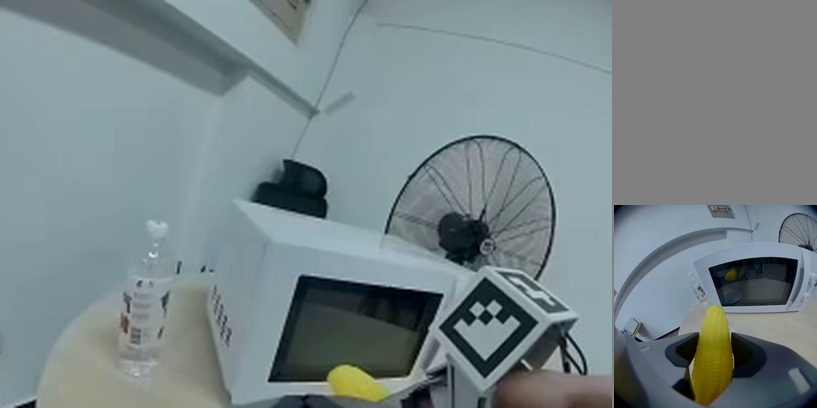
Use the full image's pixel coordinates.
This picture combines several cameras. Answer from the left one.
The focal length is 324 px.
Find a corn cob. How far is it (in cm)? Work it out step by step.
Location: (353, 387)
Edges: (326, 378), (386, 388)
Apparent span = √((386 − 326)² + (388 − 378)²) = 61 px
Actual span ≈ 6.2 cm
Distance = focal length × actual span ÷ apparent span = 324 × 6.2 ÷ 61 = 32.9 cm
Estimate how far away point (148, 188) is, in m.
1.172
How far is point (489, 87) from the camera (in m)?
1.474
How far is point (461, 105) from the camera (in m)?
1.544
